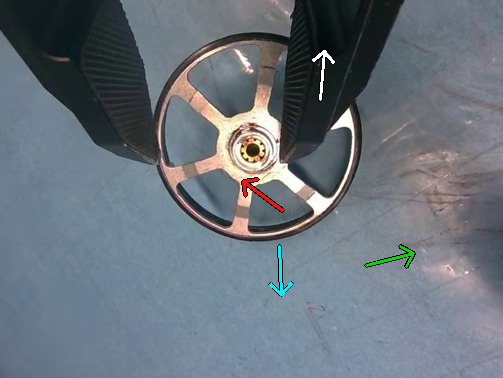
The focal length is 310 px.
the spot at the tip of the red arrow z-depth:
13.7 cm
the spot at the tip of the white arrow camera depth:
6.1 cm
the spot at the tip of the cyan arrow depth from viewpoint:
17.0 cm
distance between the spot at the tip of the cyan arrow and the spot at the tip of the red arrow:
7.2 cm
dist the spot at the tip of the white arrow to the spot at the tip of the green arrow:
11.2 cm
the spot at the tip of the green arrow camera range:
13.9 cm
